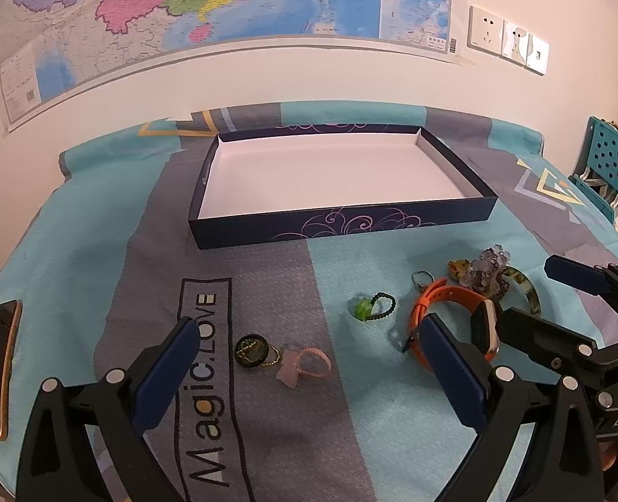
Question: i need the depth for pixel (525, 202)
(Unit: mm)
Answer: 278 mm

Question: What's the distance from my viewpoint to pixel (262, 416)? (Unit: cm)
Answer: 13.0 cm

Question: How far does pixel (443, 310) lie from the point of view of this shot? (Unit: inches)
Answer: 7.0 in

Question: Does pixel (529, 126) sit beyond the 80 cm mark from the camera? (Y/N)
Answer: N

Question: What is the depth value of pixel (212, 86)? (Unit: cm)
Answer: 34.7 cm

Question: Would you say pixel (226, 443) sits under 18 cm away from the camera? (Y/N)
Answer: Y

